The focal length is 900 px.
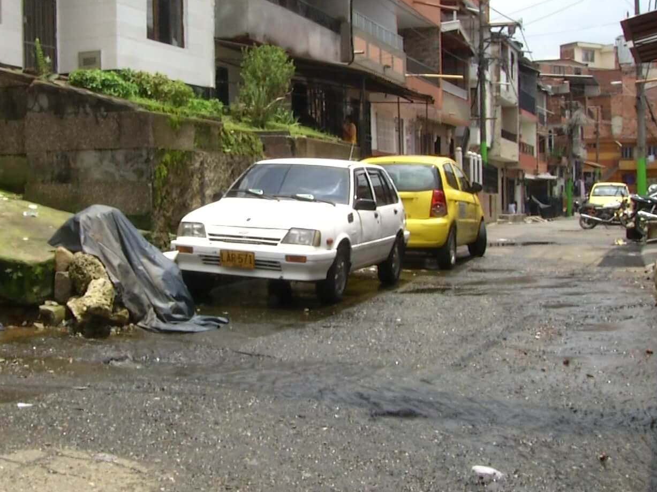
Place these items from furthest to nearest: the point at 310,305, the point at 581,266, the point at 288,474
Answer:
the point at 581,266 > the point at 310,305 > the point at 288,474

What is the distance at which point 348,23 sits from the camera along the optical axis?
1057 inches

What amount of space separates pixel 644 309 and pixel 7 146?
8154 millimetres

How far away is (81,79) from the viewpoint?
1238cm

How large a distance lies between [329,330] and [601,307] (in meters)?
3.41

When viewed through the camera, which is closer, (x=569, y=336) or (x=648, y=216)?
(x=569, y=336)

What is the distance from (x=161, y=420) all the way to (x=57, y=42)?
41.9ft

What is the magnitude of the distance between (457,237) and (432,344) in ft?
23.6

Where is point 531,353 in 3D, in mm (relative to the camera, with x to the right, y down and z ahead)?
(1686, 896, 7596)

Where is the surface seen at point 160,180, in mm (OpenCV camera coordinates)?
(-2180, -851, 11544)

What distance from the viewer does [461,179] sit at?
51.3ft

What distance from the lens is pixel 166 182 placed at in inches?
460

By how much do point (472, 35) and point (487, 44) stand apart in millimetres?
1645

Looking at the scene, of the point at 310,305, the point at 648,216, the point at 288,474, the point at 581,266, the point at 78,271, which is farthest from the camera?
the point at 648,216

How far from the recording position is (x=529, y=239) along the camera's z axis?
2356cm

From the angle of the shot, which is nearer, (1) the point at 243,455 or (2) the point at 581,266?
(1) the point at 243,455

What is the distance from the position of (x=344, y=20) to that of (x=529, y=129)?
40012 mm

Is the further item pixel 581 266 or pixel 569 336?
pixel 581 266

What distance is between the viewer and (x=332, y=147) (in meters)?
18.5

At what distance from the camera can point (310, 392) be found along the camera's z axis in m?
5.98

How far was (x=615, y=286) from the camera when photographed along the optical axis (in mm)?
12054

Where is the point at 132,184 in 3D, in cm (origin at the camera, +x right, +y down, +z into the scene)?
(-251, -79, 1136)

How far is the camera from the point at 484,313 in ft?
31.7
